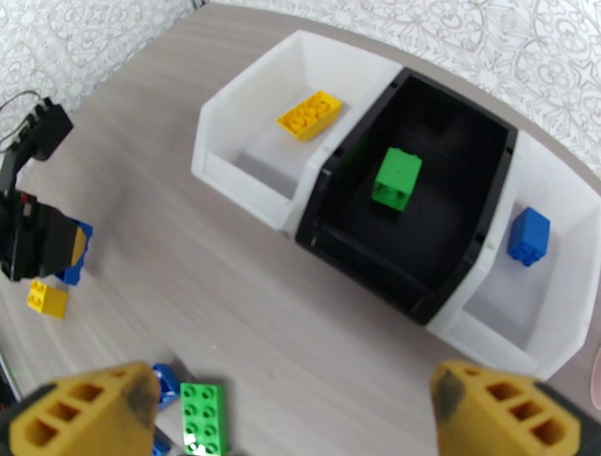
<question>If the gripper shifted slightly right, as seen from its camera, would its distance to the blue lego at (530,235) become smaller or larger?</question>
<answer>smaller</answer>
<question>To put the black bin at (451,142) dead centre, is aiming the camera a bit more to the right the correct fix?</question>
<answer>yes</answer>
<question>If I exchange the positions of the blue lego at (530,235) and the green lego at (397,177), which way does the green lego at (397,177) travel in this photo, right or left?</question>
<answer>right</answer>
